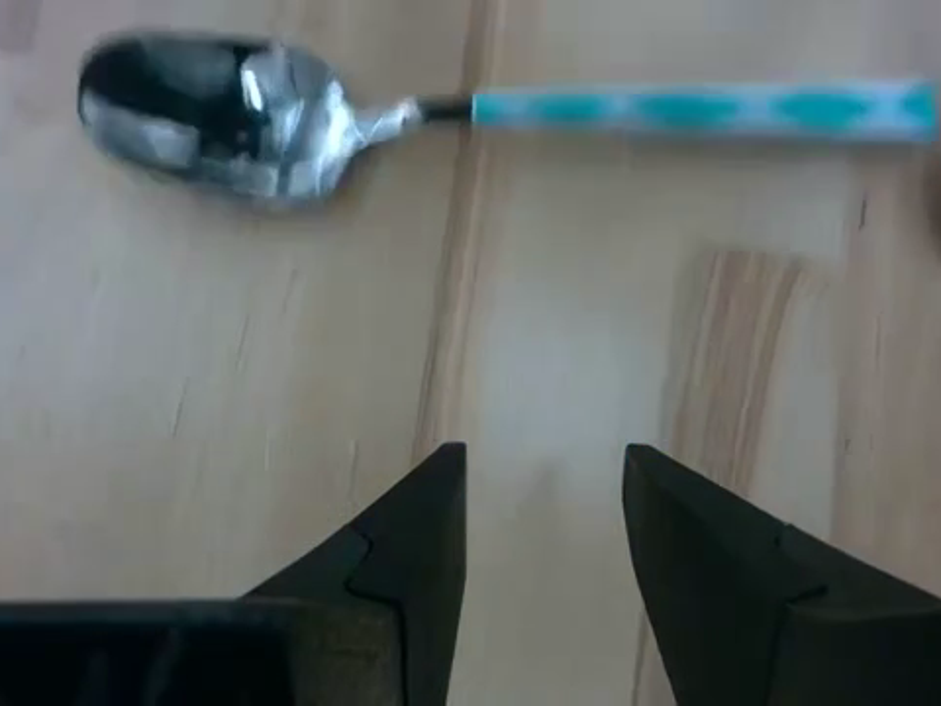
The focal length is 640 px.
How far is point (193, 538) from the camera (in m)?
0.136
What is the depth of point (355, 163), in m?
0.153
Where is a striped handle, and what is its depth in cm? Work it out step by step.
Pixel: (883, 110)
Edge pixels: (473, 111), (936, 111)
Size in pixels = 936 − 473 = 463 px
True size ≈ 11.7 cm
Distance from the camera = focal length × true size / size in pixels = 640 × 11.7 / 463 = 16.2 cm
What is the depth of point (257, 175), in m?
0.137
